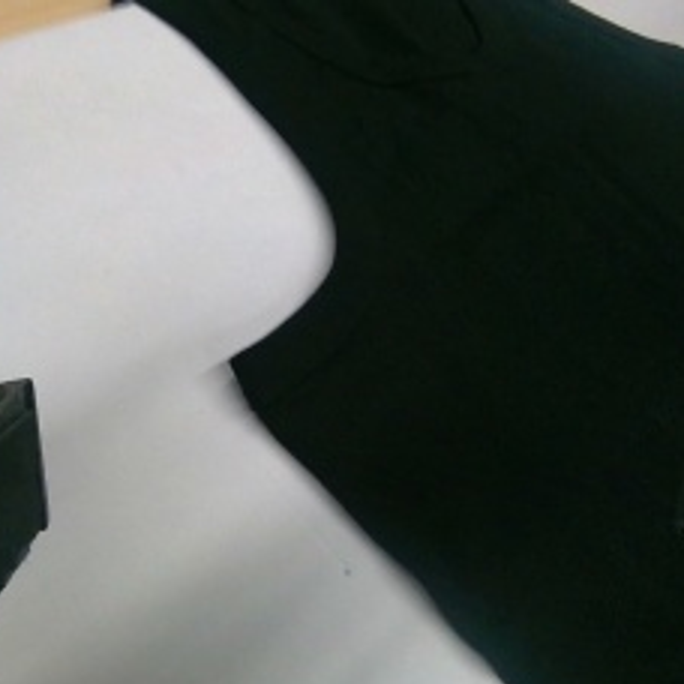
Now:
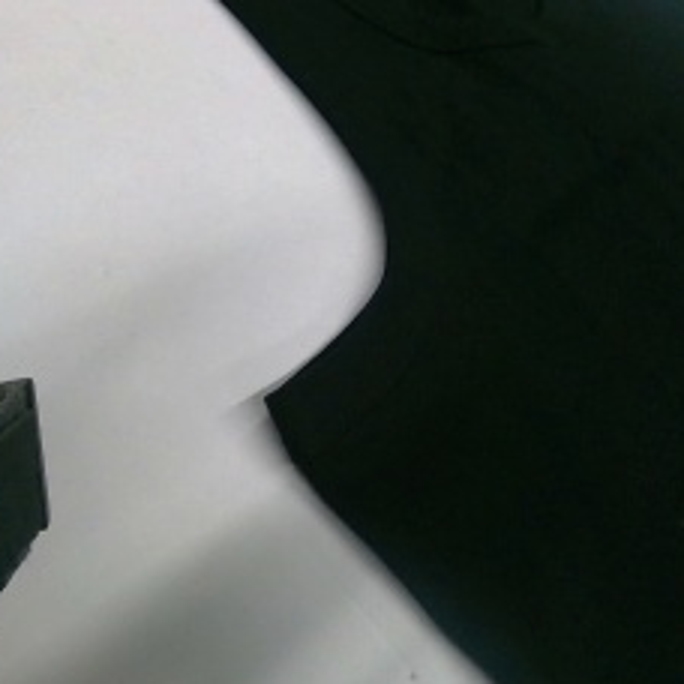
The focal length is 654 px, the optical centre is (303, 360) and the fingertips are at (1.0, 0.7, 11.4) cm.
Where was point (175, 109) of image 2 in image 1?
[161, 141]
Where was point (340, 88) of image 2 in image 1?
[300, 118]
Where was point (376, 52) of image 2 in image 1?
[332, 87]
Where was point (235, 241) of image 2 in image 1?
[209, 243]
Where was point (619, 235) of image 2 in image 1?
[537, 230]
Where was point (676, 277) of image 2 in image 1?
[587, 263]
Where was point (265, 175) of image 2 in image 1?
[235, 190]
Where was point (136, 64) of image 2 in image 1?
[128, 106]
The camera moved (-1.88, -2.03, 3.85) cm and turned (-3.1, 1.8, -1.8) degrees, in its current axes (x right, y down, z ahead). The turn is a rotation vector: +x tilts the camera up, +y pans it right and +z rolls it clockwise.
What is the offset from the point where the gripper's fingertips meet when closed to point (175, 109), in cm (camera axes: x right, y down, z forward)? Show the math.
In image 1: (161, 141)
Lens distortion: small
Without the rotation = (161, 141) rotated by (3.1, -1.8, 1.8) degrees = (144, 94)
Disparity in x = 144 - 175 = -31 px
Pixels from centre = 144 - 303 = -159 px
Depth = (focal length * move right - pixels from centre * move ahead) / disparity = (654 * (-1.88) - (-159) * 3.85) / (-31) = (-1229.52 - (-612.15)) / (-31) = -617.37 / (-31) = 19.9 cm
Right of the camera = (x - centre x) * depth / focal length = (175 - 303) * 19.9 / 654 = -3.9 cm
Down from the camera = (y - centre y) * depth / focal length = (109 - 360) * 19.9 / 654 = -7.6 cm
From the fingertips = (right, down, depth) - fingertips = (-3.9, -7.6, 19.9) - (1.0, 0.7, 11.4) = (-4.9, -8.3, 8.5) cm
Between the fingers? no
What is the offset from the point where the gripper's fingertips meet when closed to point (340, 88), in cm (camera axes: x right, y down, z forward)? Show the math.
In image 1: (300, 118)
Lens distortion: small
Without the rotation = (300, 118) rotated by (3.1, -1.8, 1.8) degrees = (287, 76)
Disparity in x = 287 - 340 = -53 px
Pixels from centre = 287 - 303 = -16 px
Depth = (focal length * move right - pixels from centre * move ahead) / disparity = (654 * (-1.88) - (-16) * 3.85) / (-53) = (-1229.52 - (-61.6)) / (-53) = -1167.92 / (-53) = 22.0 cm
Right of the camera = (x - centre x) * depth / focal length = (340 - 303) * 22.0 / 654 = 1.2 cm
Down from the camera = (y - centre y) * depth / focal length = (88 - 360) * 22.0 / 654 = -9.1 cm
From the fingertips = (right, down, depth) - fingertips = (1.2, -9.1, 22.0) - (1.0, 0.7, 11.4) = (0.2, -9.8, 10.6) cm
Between the fingers? no
